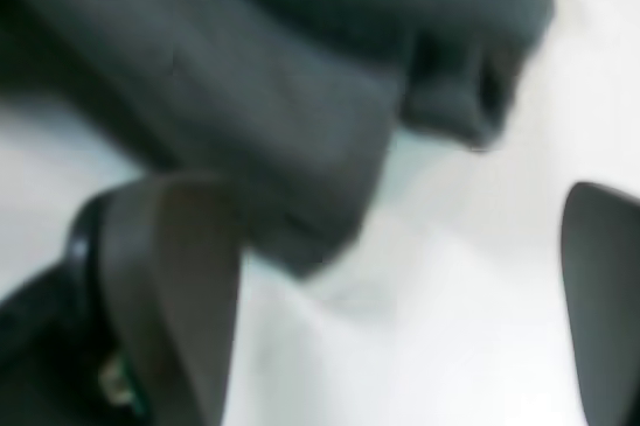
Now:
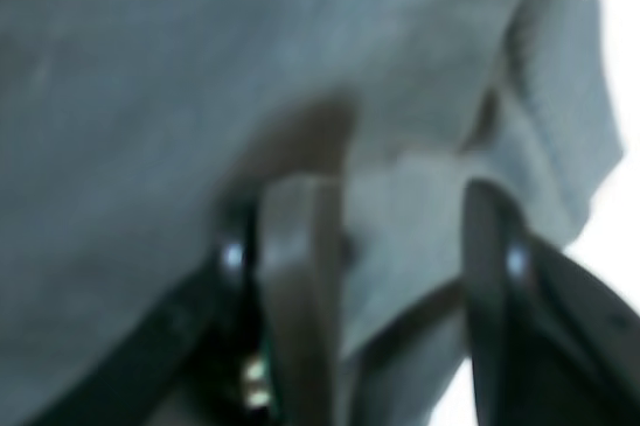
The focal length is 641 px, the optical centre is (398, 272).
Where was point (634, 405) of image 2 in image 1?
on the gripper
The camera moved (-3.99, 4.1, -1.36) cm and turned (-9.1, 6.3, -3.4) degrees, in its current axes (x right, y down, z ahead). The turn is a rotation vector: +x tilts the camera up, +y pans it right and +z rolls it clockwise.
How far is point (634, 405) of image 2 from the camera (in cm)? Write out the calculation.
Same point in image 1: it moves with the camera, so can't triangulate
Depth by eye: about 6.7 cm
